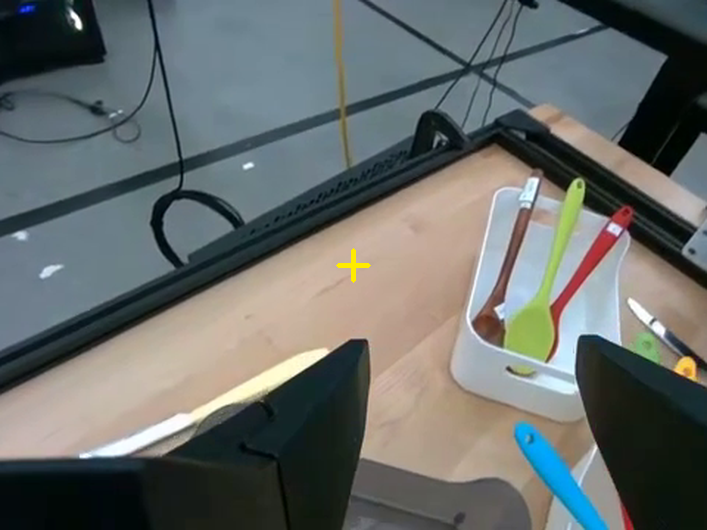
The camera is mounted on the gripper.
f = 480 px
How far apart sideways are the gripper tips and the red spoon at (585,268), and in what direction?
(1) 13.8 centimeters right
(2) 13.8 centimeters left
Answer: 1
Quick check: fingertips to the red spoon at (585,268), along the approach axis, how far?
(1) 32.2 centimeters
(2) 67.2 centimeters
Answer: 1
